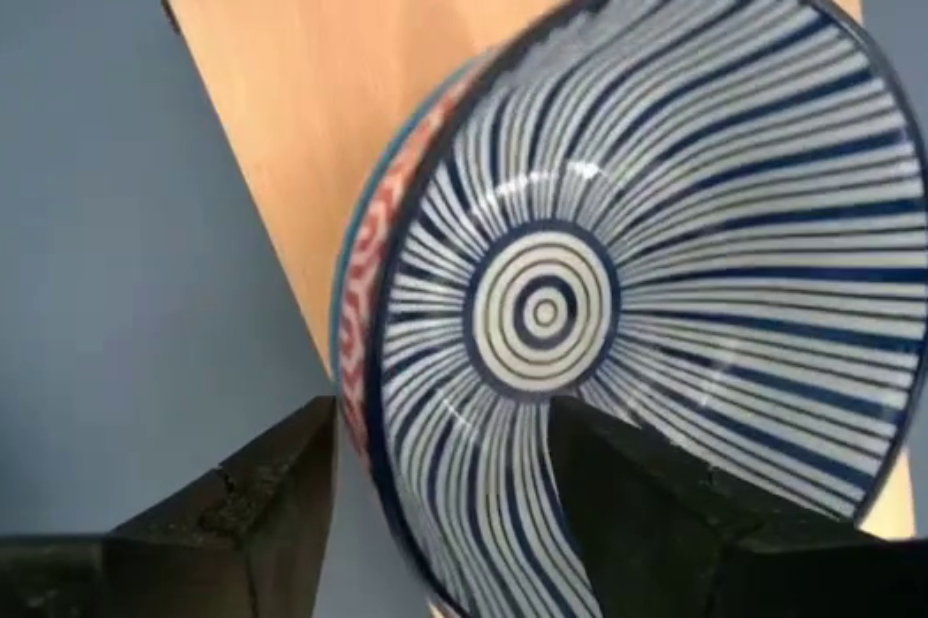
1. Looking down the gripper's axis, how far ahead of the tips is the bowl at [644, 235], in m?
0.039 m
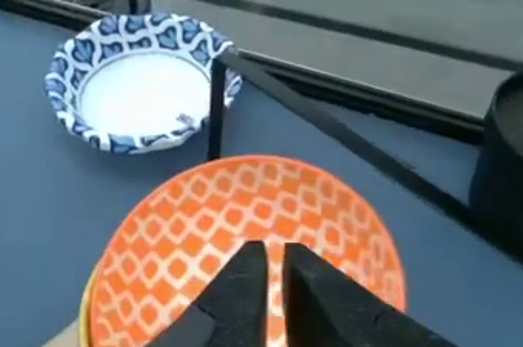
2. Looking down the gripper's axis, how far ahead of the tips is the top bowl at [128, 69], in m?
0.423 m
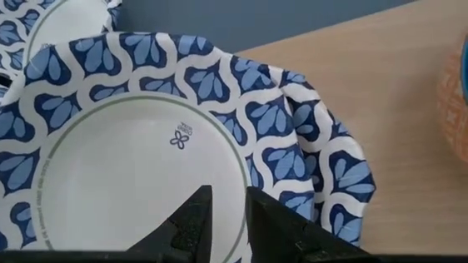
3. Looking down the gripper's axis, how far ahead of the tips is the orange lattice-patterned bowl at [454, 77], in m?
0.028 m
